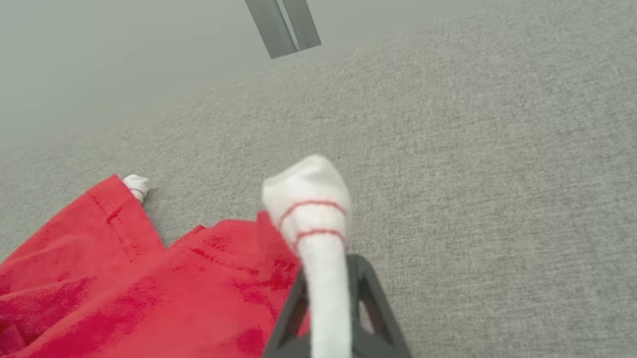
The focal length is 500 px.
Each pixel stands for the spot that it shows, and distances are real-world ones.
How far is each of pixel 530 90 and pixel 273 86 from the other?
0.550ft

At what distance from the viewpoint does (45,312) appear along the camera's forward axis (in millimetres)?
209

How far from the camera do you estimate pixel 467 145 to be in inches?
8.70

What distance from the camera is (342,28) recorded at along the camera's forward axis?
702 millimetres

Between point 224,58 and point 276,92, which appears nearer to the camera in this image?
point 276,92

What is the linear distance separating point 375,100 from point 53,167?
243 millimetres

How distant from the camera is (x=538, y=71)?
0.816ft

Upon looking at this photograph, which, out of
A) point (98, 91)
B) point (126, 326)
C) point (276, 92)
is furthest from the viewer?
point (98, 91)

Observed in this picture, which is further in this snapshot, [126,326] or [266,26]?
[266,26]

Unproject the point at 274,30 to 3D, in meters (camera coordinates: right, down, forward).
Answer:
(-0.060, -0.203, 0.715)

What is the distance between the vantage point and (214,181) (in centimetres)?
26.7

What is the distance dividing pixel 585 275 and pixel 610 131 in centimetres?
7.3

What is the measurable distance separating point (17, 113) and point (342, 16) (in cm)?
55.8

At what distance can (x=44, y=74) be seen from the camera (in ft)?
2.58

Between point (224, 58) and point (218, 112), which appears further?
point (224, 58)

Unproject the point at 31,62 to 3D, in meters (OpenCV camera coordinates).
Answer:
(-0.436, -0.176, 0.779)

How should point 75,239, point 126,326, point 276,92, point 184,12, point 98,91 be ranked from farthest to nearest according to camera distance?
point 98,91 → point 184,12 → point 276,92 → point 75,239 → point 126,326

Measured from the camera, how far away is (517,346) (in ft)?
0.48

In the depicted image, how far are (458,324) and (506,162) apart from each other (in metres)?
0.08

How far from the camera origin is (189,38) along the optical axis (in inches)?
28.81

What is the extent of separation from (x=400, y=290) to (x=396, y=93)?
134mm

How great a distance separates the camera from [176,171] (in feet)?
0.95

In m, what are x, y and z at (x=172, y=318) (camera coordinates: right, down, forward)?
(-0.050, 0.048, 0.168)
